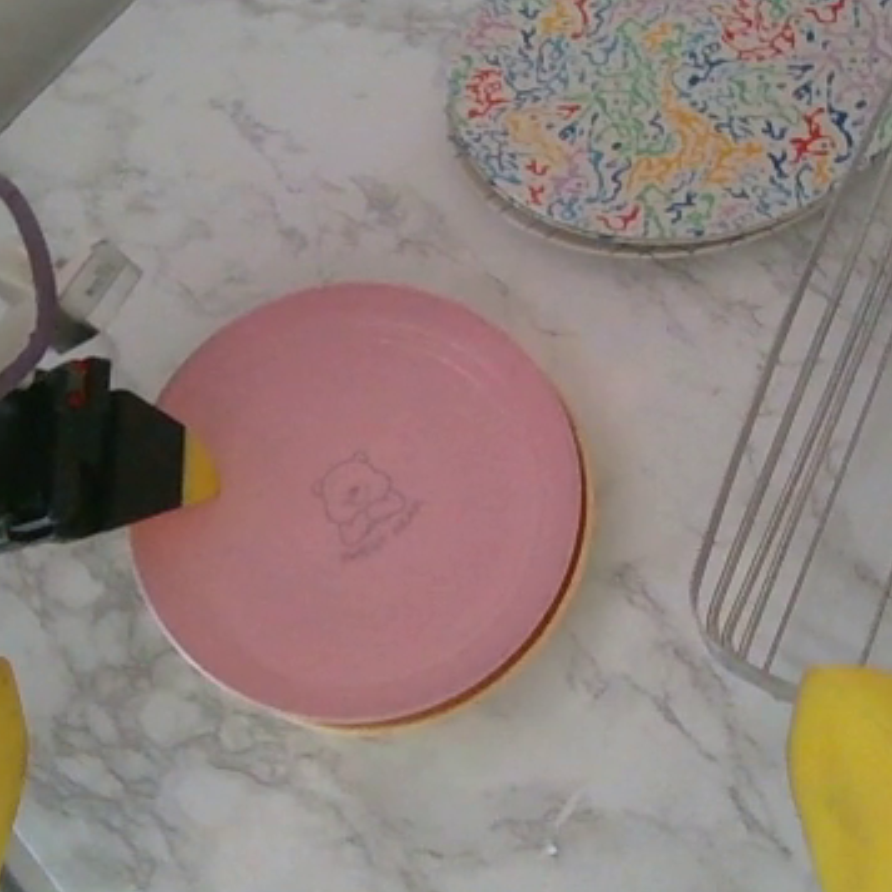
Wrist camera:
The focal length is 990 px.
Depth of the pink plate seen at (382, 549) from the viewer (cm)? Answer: 44.0 cm.
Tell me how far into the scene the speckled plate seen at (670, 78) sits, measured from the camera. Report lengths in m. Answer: 0.540 m.
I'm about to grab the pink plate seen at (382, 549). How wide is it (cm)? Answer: 16.8 cm.
